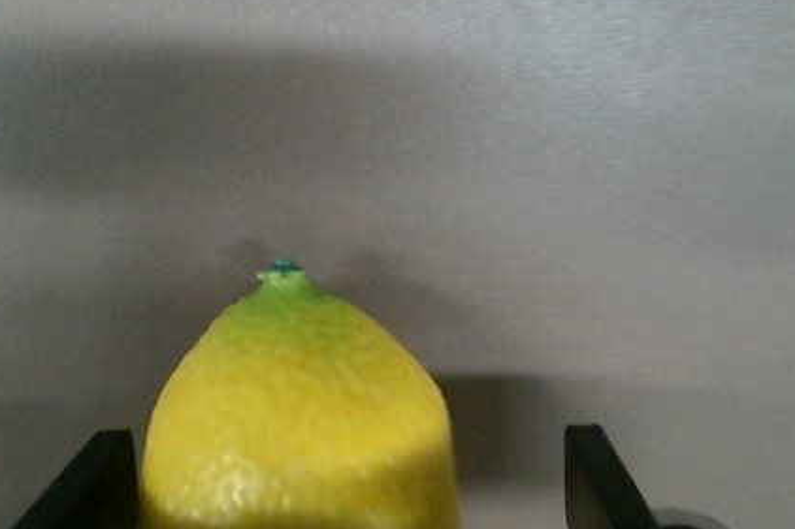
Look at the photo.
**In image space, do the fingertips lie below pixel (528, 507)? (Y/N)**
N

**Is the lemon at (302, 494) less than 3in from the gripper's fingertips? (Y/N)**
Y

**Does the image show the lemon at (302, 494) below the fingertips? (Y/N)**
Y

